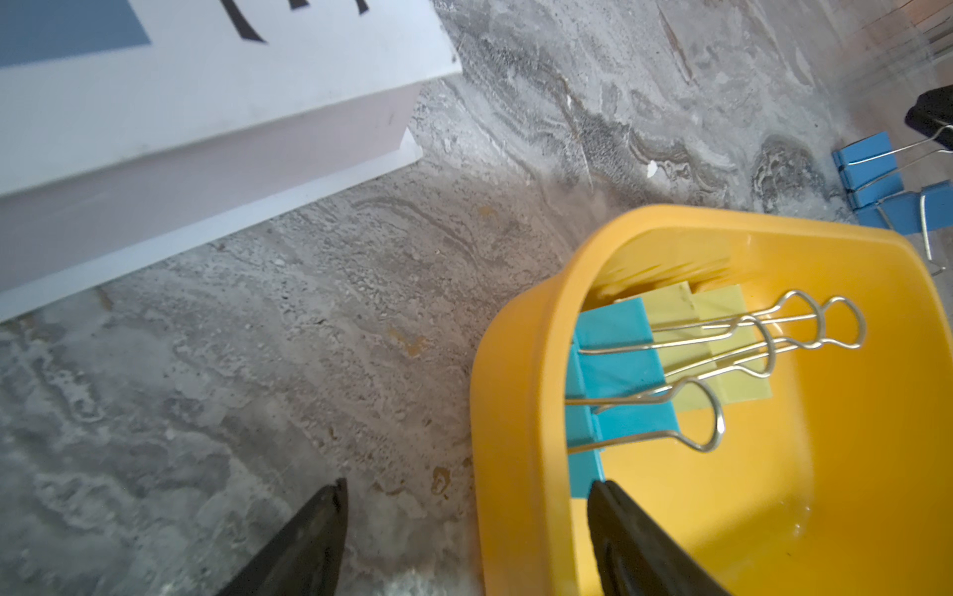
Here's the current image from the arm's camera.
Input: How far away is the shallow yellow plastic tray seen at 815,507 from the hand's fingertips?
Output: Close to 225 mm.
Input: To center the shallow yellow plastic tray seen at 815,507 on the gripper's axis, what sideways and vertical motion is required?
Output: You'd move 196 mm to the right and 95 mm down.
